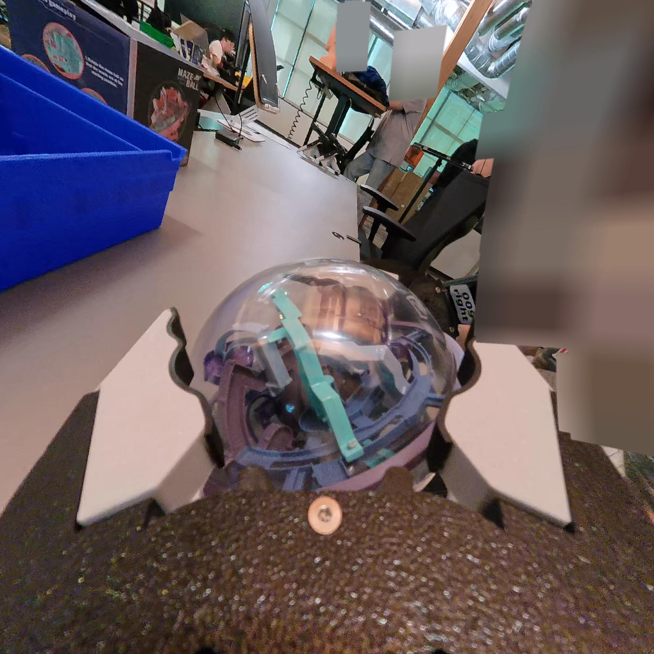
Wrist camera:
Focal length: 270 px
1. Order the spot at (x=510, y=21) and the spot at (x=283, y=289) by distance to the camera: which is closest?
The spot at (x=283, y=289)
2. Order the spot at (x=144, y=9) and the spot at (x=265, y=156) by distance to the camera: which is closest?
The spot at (x=265, y=156)
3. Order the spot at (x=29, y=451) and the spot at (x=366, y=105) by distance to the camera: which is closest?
The spot at (x=29, y=451)
